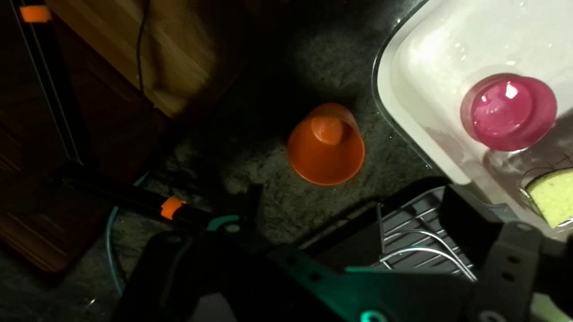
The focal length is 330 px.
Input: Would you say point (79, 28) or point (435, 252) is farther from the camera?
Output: point (79, 28)
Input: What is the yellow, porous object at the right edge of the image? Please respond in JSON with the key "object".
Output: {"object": "sponge"}
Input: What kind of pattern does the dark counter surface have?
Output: Mottled and speckled
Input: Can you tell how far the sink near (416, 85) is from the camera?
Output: about 55.6 cm
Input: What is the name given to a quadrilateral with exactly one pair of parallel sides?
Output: A trapezoid (or trapezium)
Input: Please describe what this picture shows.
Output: A camera on a gripper looks down at a dark kitchen counter holding an orange cup, beside a white sink that contains a pink vessel and a yellow sponge.
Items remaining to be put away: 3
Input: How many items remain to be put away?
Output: There are 3 items remaining to be put away.
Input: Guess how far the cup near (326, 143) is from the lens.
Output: about 39.8 cm
